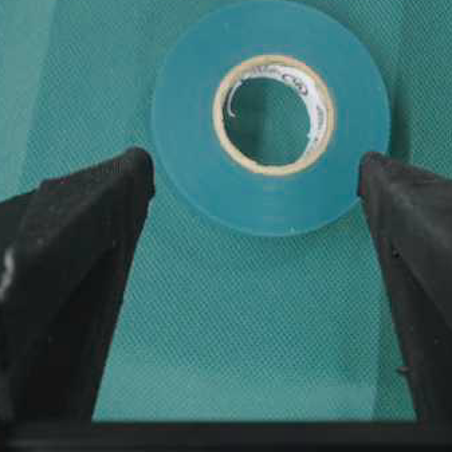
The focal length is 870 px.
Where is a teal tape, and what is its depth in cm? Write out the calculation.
Position in the image: (252, 203)
Edge pixels: (211, 218), (326, 14)
Size in pixels = √((326 − 211)² + (218 − 14)²) = 234 px
Actual size ≈ 7.2 cm
Distance from the camera = focal length × actual size ÷ size in pixels = 870 × 7.2 ÷ 234 = 26.8 cm
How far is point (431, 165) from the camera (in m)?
0.285
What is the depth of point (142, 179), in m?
0.146
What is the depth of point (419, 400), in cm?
12.4
